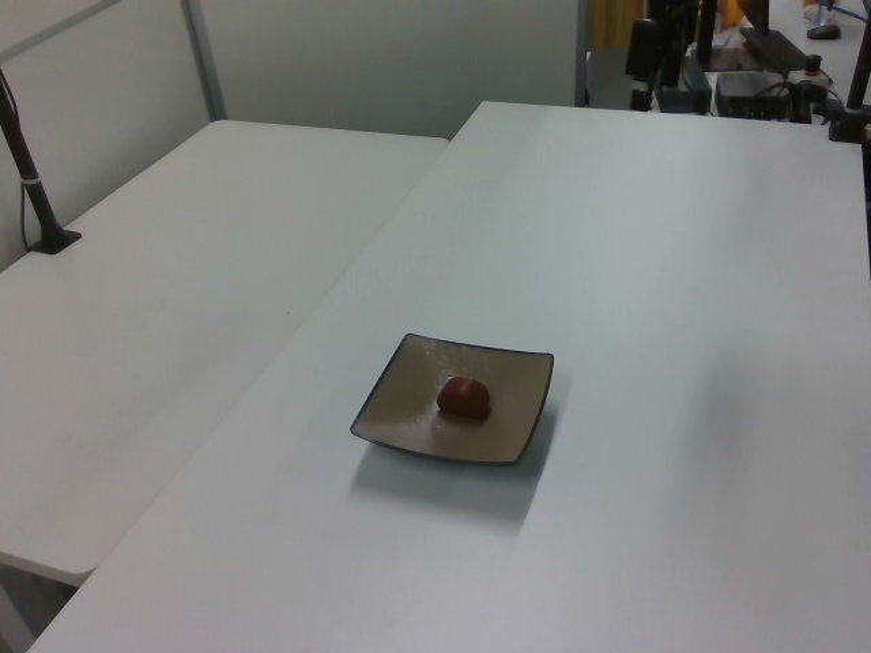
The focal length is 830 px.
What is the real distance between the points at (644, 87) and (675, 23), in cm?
7.4
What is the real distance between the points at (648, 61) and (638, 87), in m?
0.043
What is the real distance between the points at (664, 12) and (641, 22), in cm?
3.2
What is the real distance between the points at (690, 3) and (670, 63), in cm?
11.5
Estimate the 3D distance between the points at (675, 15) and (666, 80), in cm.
10.5
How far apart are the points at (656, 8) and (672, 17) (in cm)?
2.8
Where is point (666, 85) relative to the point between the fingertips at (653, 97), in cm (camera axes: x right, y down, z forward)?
2.3, -2.3, 2.9
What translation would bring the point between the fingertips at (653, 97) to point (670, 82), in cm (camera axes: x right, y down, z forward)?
2.6, -2.5, 2.5
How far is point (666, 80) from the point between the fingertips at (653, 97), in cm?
4.4
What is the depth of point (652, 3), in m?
0.890
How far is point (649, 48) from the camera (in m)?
0.881
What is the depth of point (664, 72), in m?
1.003
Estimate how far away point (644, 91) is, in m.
0.924
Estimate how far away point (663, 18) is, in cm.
89.1
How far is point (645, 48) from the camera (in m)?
0.884
